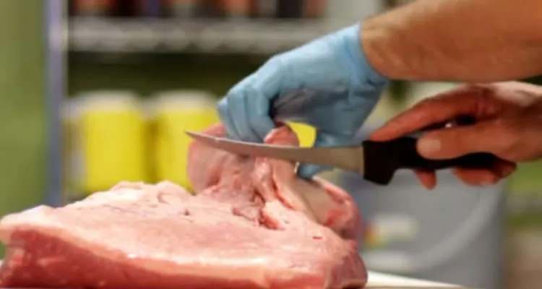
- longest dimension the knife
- 0.26 m
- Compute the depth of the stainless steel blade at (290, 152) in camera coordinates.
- 1.43 m
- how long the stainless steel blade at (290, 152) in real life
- 0.15 m
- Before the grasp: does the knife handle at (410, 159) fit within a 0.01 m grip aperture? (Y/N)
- N
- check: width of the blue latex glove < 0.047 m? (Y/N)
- N
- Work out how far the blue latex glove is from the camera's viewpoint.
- 1.52 m
